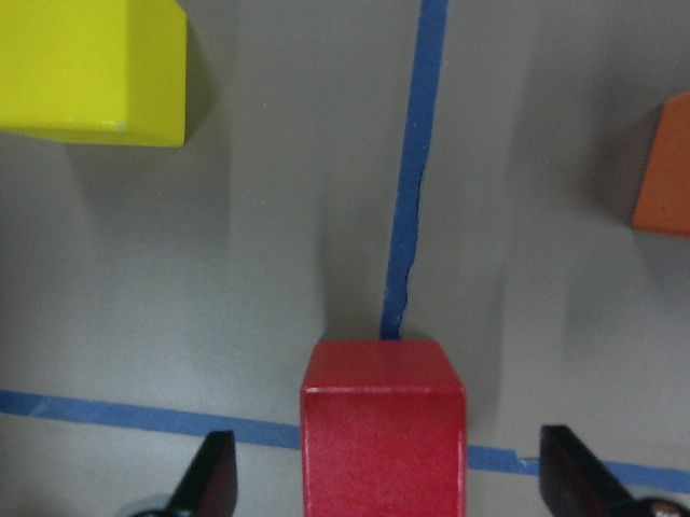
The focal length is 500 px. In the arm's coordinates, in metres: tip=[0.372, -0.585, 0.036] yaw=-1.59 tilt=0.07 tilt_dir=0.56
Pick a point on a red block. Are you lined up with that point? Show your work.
Red block: at (384, 424)
Where the gripper would land: (384, 438)
Offset right in the picture ≈ 0.000 m
Offset up in the picture ≈ 0.010 m
Picture right, in the arm's axes = (cos(yaw), sin(yaw)) = (cos(-1.59), sin(-1.59)) = (-0.019, -1.000)
Picture up, in the arm's axes = (-sin(yaw), cos(yaw)) = (1.000, -0.019)
Move = offset right · picture right + offset up · picture up = 0.000 · (-0.019, -1.000) + 0.010 · (1.000, -0.019) = (0.010, 0.000) m
New position = tip + move = (0.372, -0.585) + (0.010, 0.000) = (0.382, -0.585) m
Distance to move = √(0.010² + 0.000²) = 0.010 m
Lined up (within 0.02 m)? 0.010 < 0.02, so yes
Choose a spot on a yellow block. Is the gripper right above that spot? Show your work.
Yellow block: at (94, 69)
Where the gripper would land: (384, 438)
Offset right in the picture ≈ -0.078 m
Offset up in the picture ≈ 0.113 m
Picture right, in the arm's axes = (cos(yaw), sin(yaw)) = (cos(-1.59), sin(-1.59)) = (-0.019, -1.000)
Picture up, in the arm's axes = (-sin(yaw), cos(yaw)) = (1.000, -0.019)
Move = offset right · picture right + offset up · picture up = -0.078 · (-0.019, -1.000) + 0.113 · (1.000, -0.019) = (0.114, 0.076) m
New position = tip + move = (0.372, -0.585) + (0.114, 0.076) = (0.486, -0.509) m
Distance to move = √(0.114² + 0.076²) = 0.137 m
Lined up (within 0.02 m)? 0.137 ≥ 0.02, so no
